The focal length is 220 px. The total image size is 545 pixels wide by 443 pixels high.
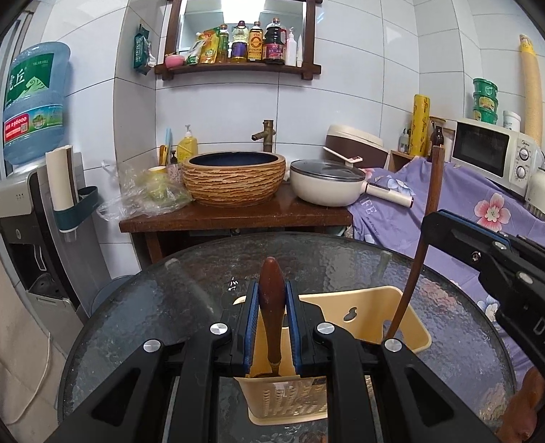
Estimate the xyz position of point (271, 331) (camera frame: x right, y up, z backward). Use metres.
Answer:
(-0.001, -0.066, -0.122)

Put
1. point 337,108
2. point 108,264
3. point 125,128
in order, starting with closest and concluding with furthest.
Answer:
point 125,128
point 108,264
point 337,108

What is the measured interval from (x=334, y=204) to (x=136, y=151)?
78.4cm

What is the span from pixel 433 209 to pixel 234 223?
1.976ft

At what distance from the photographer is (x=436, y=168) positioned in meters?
0.09

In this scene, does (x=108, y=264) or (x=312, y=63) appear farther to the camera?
(x=312, y=63)

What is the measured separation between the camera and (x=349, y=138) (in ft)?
2.77

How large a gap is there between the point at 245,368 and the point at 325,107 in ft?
3.79

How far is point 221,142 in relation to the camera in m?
0.99

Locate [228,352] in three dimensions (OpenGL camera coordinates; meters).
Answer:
(-0.016, -0.047, -0.068)

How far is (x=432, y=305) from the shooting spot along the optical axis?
33.2 centimetres

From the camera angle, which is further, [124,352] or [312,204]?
[312,204]

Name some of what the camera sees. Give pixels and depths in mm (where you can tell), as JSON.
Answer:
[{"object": "bottle shelf", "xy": [238, 68], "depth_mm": 822}, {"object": "lidded pot", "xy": [325, 183], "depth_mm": 686}, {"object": "glass table", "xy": [166, 311]}, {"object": "washbasin", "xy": [234, 177], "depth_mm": 645}, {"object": "holder", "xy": [381, 318], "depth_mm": 174}, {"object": "microwave", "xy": [490, 153]}]

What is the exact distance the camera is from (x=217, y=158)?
2.970 feet

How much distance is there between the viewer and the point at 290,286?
0.367 ft

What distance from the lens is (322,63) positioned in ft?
2.90

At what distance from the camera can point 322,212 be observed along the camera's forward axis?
2.384 ft

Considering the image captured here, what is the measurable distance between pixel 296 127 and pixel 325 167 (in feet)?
1.23
